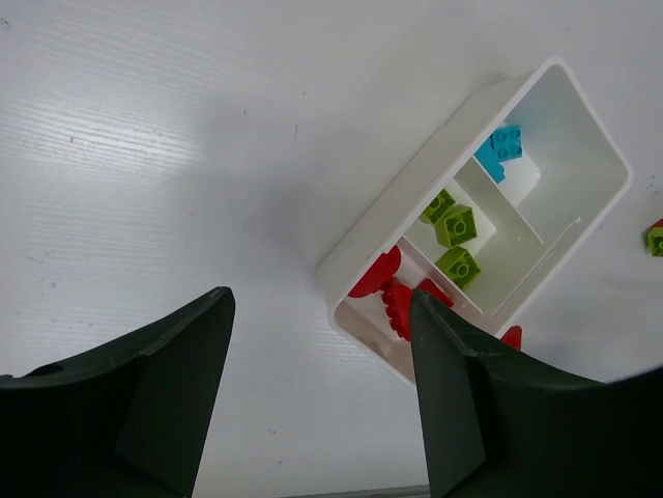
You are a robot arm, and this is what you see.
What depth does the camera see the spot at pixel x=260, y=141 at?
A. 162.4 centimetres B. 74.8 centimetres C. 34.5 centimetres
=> C. 34.5 centimetres
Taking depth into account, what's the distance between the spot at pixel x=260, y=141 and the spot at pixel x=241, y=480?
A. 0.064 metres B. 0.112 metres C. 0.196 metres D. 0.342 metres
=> D. 0.342 metres
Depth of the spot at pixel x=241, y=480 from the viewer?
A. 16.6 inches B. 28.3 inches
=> A. 16.6 inches
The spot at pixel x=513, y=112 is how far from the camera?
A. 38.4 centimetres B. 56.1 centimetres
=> A. 38.4 centimetres
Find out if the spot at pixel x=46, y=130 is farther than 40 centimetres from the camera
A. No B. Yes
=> A. No
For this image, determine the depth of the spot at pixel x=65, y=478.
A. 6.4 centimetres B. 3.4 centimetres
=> A. 6.4 centimetres
